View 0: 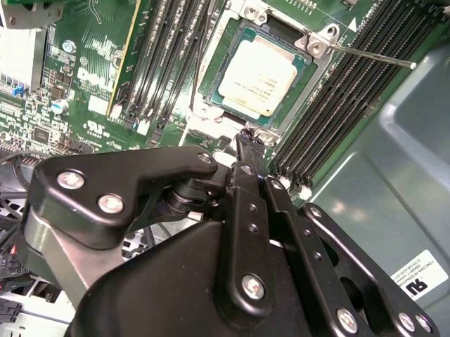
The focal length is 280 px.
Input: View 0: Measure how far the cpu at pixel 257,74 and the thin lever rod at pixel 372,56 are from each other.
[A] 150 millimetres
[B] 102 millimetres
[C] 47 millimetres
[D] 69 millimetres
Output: [D]
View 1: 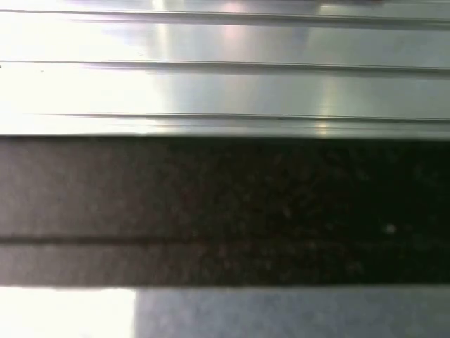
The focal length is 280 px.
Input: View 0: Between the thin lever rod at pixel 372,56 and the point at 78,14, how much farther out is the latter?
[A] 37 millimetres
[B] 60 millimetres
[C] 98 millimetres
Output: [A]
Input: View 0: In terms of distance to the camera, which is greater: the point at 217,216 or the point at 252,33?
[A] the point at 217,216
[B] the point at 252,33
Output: [B]
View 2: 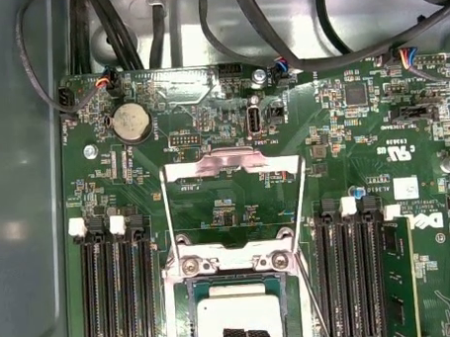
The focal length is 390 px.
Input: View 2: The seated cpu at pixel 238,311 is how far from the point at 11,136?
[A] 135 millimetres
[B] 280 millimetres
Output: [A]
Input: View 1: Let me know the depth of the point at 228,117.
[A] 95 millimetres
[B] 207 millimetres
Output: [B]
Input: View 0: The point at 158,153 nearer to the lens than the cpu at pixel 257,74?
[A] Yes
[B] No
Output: [A]
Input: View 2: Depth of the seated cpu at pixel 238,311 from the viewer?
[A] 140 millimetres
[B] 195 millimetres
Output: [B]
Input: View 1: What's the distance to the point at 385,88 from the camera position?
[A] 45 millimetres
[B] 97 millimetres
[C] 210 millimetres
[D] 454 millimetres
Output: [C]
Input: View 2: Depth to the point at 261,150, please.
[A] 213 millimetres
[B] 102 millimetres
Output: [A]
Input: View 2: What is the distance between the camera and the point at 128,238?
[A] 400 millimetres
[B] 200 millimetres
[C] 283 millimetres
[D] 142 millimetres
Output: [B]
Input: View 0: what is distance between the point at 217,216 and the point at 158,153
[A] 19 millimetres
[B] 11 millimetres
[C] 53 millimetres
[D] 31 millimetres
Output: [D]
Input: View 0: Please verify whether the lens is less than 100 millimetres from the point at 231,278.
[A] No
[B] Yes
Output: [B]
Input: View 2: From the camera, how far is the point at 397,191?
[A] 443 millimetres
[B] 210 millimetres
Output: [B]
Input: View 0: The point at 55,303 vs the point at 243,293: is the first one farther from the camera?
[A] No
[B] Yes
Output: [B]
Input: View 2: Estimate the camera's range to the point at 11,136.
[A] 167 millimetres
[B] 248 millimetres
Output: [A]
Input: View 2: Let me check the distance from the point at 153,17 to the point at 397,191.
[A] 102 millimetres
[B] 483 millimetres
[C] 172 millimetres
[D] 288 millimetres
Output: [C]
